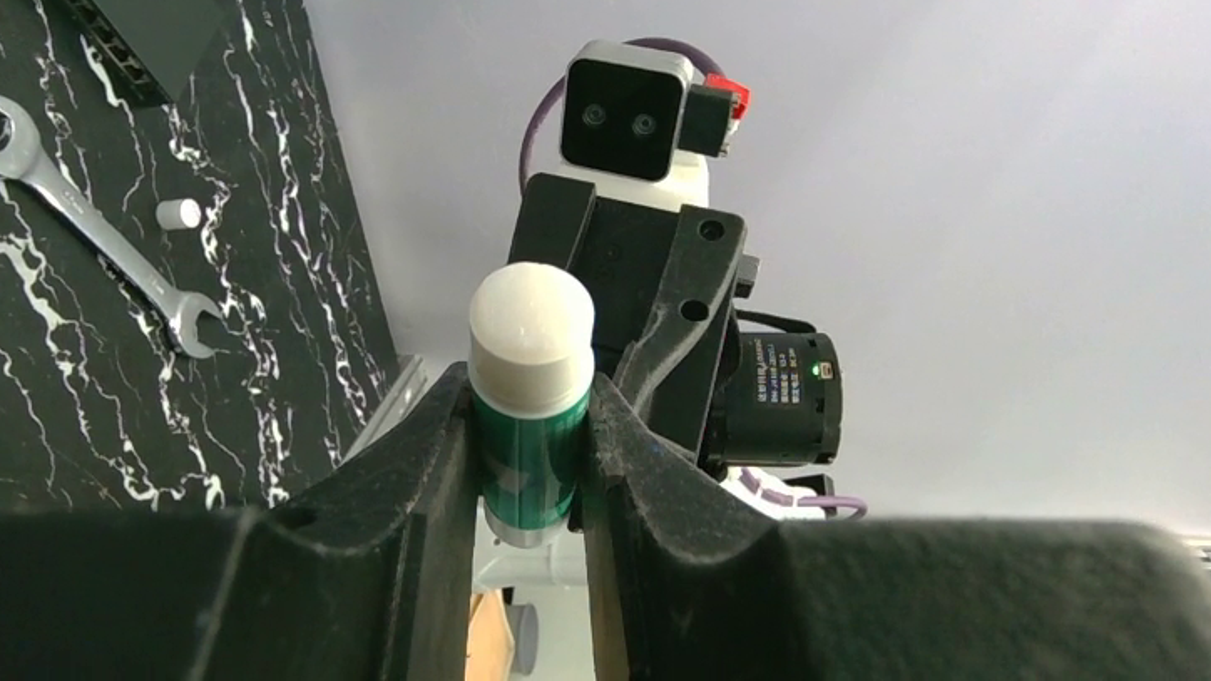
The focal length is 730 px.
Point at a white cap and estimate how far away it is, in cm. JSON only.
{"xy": [531, 305], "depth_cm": 9.8}
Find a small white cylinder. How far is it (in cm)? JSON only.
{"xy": [176, 213], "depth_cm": 49.5}
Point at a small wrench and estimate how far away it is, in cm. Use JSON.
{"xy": [19, 163], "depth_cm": 38.8}
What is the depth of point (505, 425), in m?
0.11
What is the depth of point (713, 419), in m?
0.29
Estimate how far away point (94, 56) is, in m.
0.45
